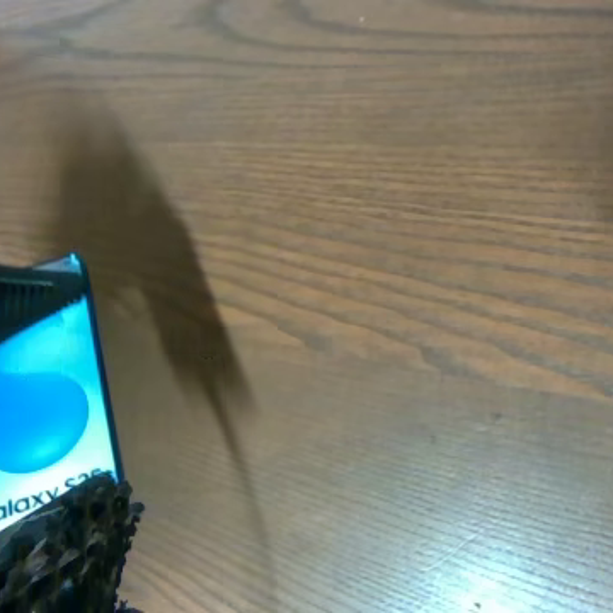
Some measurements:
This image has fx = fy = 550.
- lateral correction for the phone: left: 7.0 in
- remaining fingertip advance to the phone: 6.2 in
